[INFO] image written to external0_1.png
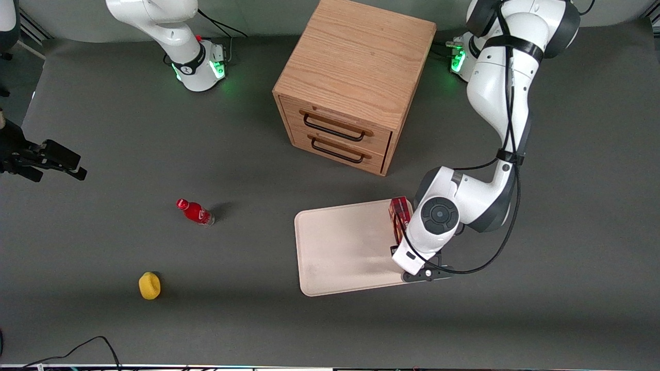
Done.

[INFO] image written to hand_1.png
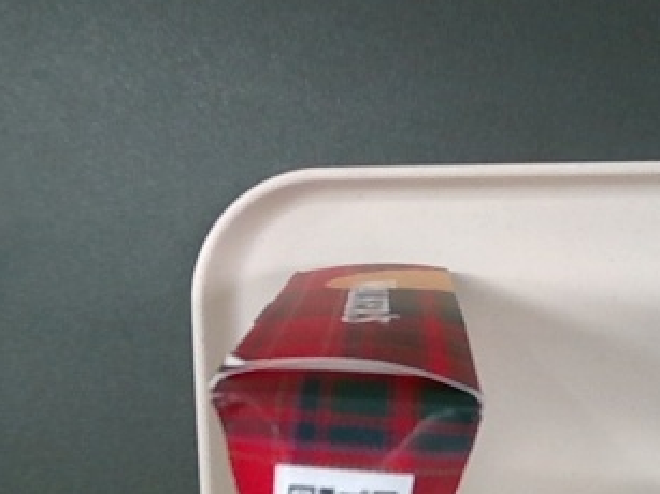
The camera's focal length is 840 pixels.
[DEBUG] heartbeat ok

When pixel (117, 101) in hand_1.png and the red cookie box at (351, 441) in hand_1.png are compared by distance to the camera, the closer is the red cookie box at (351, 441) in hand_1.png.
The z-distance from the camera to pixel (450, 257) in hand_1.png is 0.226 m.
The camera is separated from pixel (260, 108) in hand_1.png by 0.233 m.
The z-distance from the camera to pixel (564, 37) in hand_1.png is 0.223 m.
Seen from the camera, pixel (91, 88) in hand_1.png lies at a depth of 0.238 m.
